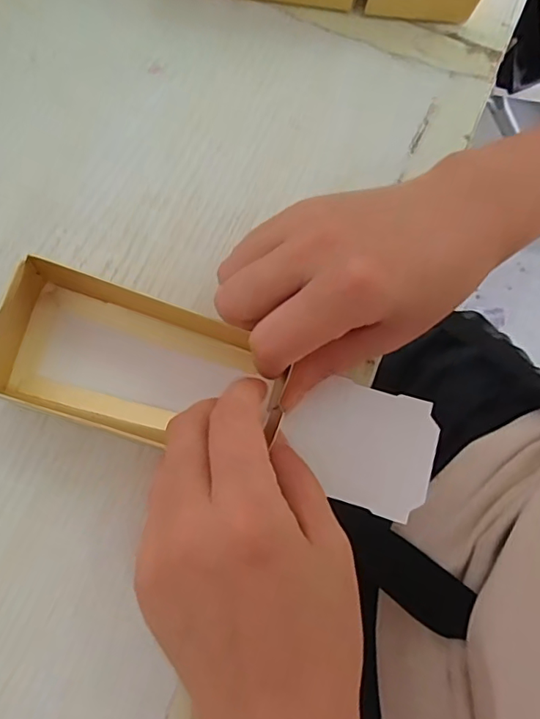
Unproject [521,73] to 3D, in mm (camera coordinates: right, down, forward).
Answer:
(288, -336, 652)

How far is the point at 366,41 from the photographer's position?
0.284m

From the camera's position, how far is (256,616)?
150mm

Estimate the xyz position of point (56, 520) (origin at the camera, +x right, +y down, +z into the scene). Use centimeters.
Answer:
(-9.0, 6.7, 20.6)

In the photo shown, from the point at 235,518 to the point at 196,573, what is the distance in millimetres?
20

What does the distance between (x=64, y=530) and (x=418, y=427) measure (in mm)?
155

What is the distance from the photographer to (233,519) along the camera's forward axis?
0.492 feet

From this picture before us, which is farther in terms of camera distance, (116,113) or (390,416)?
(116,113)

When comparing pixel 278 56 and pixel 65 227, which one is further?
pixel 278 56

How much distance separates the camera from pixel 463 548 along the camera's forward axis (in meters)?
0.315

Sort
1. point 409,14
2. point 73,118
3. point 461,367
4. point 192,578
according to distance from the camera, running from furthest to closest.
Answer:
1. point 461,367
2. point 409,14
3. point 73,118
4. point 192,578

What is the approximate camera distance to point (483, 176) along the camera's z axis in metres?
0.214

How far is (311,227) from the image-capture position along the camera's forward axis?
0.189 metres

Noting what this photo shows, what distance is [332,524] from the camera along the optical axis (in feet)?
0.620

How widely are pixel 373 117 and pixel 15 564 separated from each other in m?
0.270

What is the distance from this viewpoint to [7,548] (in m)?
0.201

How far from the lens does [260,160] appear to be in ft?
0.862

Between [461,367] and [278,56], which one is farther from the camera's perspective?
[461,367]

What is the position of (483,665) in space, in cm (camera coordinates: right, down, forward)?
(10.4, 15.3, 27.5)

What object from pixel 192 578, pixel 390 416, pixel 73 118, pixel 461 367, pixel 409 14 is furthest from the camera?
pixel 461 367

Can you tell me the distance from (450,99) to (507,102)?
51.0 cm

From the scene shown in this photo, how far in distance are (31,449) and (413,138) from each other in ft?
0.779

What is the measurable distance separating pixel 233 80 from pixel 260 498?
226 millimetres
